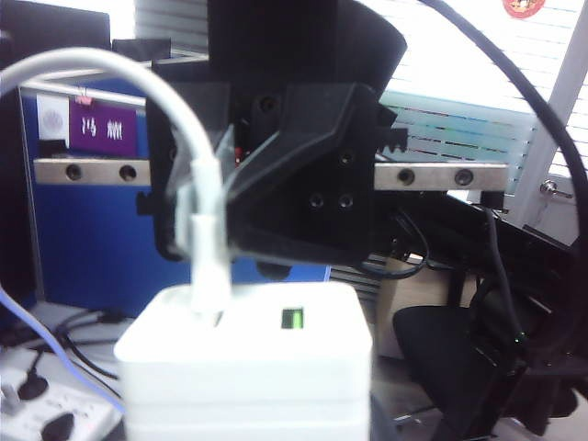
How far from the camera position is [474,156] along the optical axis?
1.797m

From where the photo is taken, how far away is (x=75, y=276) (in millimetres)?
871

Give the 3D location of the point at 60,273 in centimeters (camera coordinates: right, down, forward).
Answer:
(-50.4, 10.8, 87.4)

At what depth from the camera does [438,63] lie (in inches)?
65.93

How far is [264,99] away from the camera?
15.3 centimetres

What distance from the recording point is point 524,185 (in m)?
1.810

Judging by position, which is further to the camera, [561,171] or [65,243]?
[561,171]

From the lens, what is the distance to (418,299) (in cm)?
199.8

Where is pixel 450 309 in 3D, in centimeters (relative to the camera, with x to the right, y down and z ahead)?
(64.6, 38.1, 181.7)

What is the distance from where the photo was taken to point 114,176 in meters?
0.175

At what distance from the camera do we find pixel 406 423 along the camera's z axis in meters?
1.774

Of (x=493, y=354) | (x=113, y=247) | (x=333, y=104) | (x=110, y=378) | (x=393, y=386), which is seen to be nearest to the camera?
(x=333, y=104)

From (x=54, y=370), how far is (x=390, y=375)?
1725 mm

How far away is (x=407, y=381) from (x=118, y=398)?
67.07 inches

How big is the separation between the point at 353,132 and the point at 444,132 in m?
1.770

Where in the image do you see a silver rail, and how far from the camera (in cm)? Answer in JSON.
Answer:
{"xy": [432, 174], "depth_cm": 15.9}

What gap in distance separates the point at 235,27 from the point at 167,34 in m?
1.983

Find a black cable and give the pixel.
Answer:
(544,115)

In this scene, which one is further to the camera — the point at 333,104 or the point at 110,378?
the point at 110,378
